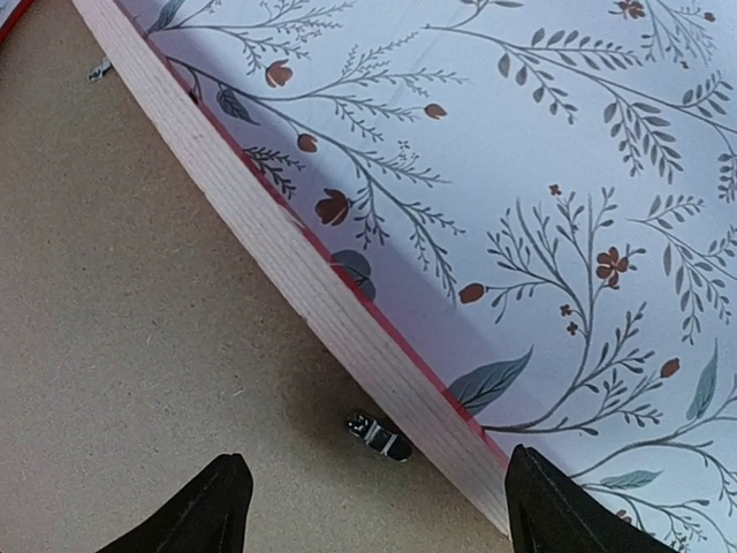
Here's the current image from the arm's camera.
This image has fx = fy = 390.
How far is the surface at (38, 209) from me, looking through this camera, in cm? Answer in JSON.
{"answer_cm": 13.3}

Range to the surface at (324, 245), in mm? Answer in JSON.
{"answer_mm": 127}

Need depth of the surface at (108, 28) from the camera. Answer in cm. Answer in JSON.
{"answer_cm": 11.6}

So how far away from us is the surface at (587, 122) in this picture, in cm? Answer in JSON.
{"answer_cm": 11.7}

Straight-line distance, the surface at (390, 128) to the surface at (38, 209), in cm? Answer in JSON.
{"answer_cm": 16.0}

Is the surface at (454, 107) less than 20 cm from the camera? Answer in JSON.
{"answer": true}

